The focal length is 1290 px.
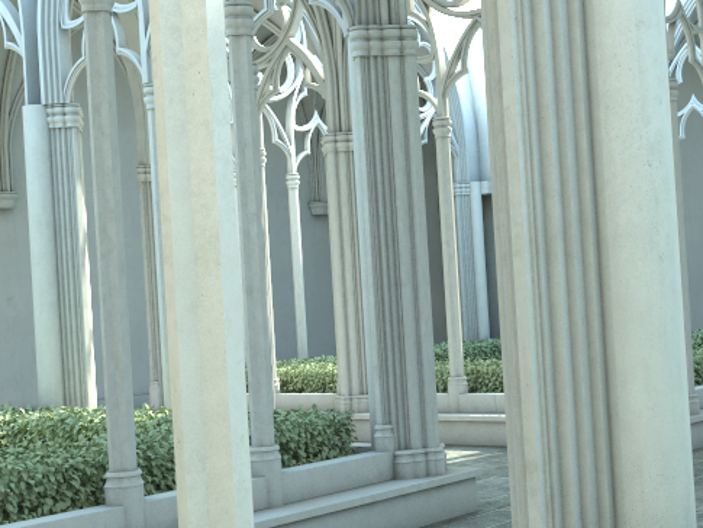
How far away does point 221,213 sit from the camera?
296cm

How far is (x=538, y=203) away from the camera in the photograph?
4.01 metres

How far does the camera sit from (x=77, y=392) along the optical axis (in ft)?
44.5

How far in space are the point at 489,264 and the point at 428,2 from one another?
1065 cm

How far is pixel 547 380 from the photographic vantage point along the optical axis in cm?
400

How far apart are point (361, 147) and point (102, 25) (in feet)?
8.87

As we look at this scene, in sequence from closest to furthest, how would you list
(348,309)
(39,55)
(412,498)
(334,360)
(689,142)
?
(412,498), (39,55), (348,309), (334,360), (689,142)

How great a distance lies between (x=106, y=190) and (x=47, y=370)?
17.9ft

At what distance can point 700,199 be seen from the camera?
2743 centimetres

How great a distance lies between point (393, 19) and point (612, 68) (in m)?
6.83

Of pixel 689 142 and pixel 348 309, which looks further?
pixel 689 142

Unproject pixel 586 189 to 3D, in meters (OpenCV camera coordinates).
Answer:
(0.74, -0.24, 4.04)

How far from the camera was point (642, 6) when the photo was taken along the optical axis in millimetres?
4020

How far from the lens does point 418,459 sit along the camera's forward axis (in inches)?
411

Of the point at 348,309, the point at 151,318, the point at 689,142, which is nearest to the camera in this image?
the point at 348,309

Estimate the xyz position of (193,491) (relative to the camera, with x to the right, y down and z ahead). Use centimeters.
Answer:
(-36, 51, 293)

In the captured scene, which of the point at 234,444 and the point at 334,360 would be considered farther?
the point at 334,360

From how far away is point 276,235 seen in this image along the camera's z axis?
2759cm

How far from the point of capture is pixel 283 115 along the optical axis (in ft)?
91.8

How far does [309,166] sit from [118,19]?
15.5m

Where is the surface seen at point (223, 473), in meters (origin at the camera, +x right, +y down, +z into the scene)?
(-0.29, 0.48, 2.94)

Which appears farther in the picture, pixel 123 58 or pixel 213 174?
pixel 123 58

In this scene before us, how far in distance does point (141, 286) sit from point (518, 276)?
69.8 ft
